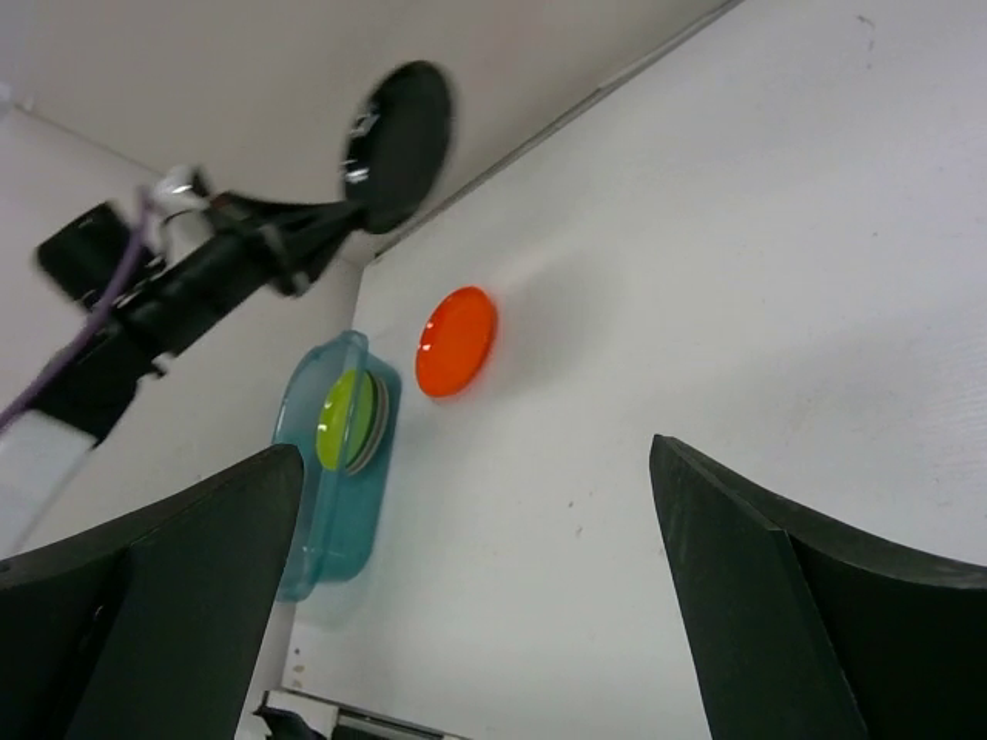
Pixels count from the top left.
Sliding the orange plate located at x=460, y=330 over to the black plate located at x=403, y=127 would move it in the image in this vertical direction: up.
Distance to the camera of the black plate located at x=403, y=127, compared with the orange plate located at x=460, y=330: closer.
